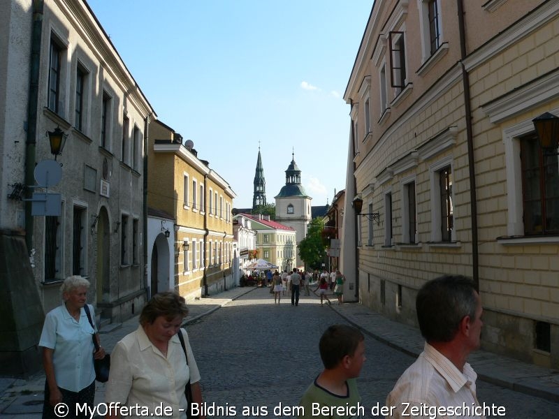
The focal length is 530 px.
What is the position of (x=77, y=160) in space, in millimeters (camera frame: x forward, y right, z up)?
(12164, -4608, 1110)

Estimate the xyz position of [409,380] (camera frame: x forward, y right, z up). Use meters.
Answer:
(2.11, 0.52, -0.68)

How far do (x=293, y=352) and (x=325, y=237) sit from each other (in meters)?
31.4

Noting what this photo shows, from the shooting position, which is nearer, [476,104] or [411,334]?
[476,104]

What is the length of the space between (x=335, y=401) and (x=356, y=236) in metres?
22.7

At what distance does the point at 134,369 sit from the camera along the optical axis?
3.14 m

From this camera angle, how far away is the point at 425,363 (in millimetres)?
2139

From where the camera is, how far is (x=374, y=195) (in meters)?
20.0

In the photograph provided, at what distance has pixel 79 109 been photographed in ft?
41.6

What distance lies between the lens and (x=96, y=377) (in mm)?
4562

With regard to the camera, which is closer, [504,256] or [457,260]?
[504,256]

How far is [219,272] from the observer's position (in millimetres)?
37531

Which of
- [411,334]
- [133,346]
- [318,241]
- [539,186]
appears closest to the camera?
[133,346]

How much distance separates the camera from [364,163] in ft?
74.7

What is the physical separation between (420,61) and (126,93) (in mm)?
9213

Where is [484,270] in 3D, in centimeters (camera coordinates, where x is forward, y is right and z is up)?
(1005, 387, -115)

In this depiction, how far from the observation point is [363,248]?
2280cm

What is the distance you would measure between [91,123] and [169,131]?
11772mm

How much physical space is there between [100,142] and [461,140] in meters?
9.15

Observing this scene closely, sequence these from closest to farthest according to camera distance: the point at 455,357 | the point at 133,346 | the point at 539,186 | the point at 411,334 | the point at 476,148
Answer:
the point at 455,357 → the point at 133,346 → the point at 539,186 → the point at 476,148 → the point at 411,334

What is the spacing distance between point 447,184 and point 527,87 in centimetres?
392

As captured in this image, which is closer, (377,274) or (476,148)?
(476,148)

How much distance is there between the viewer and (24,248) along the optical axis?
29.6 ft
